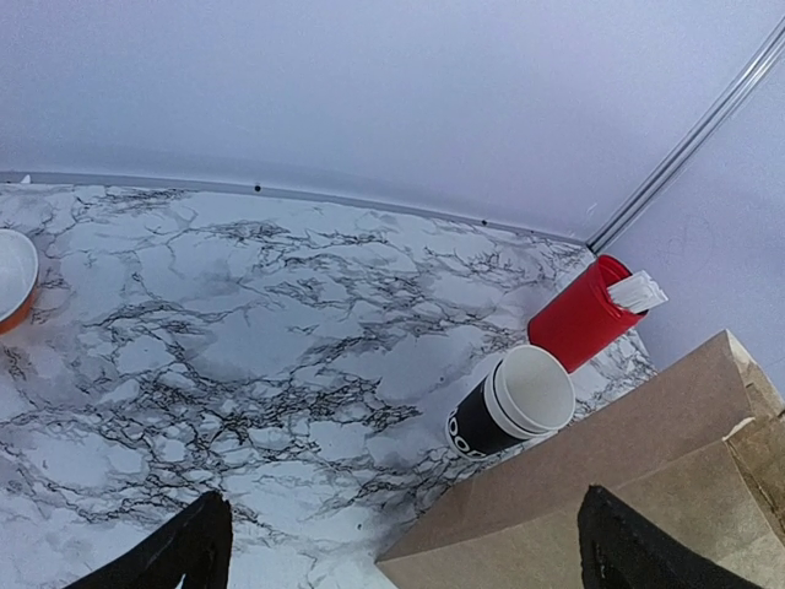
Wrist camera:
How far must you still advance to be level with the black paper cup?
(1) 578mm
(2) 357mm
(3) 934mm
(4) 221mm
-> (4)
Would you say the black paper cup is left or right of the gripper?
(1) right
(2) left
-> (1)
